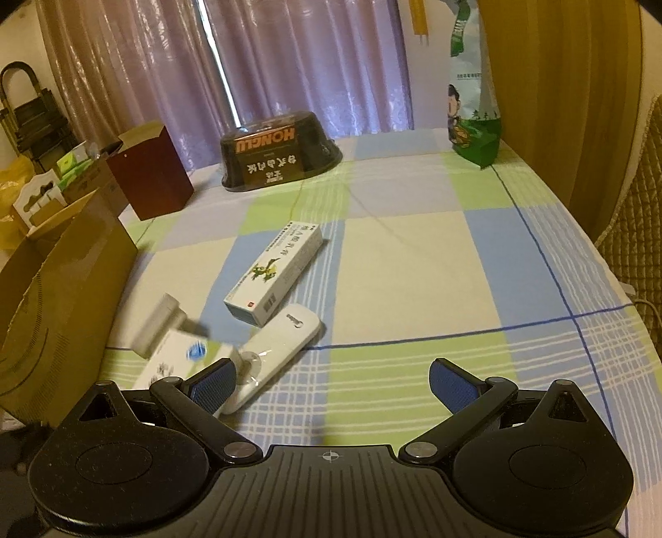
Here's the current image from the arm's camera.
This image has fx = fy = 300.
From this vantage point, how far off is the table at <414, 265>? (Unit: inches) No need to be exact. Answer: about 12 in
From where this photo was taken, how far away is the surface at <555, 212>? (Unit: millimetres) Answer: about 309 mm
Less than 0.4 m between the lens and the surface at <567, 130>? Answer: no
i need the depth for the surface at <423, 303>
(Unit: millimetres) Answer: about 266 mm
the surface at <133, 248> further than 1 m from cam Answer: no
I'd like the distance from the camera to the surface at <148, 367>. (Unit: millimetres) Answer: about 211 mm
